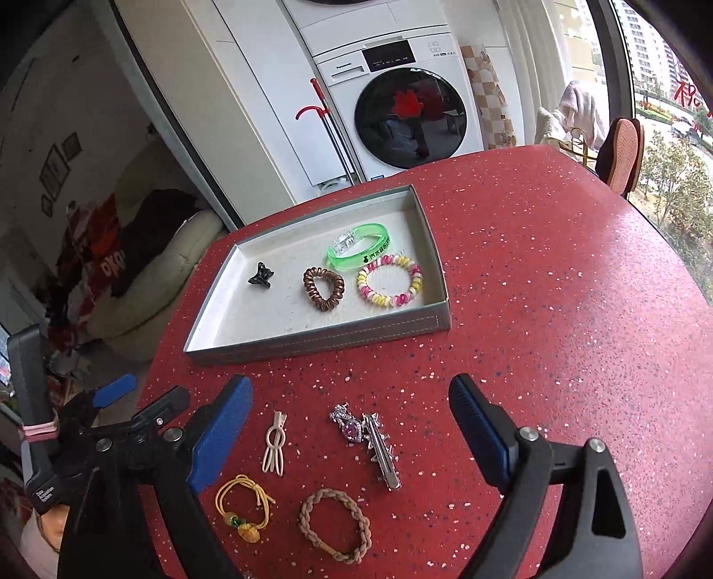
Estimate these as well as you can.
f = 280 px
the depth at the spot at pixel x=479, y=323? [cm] Close to 21.3 cm.
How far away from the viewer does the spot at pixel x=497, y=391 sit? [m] Somewhere near 0.171 m.
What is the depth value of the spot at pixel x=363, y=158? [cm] Depth: 113.4 cm.
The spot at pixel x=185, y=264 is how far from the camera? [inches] Around 33.8 in.
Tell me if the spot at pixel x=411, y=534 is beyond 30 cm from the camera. No
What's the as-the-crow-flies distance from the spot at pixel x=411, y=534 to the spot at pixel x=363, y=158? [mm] 1299 mm or so.
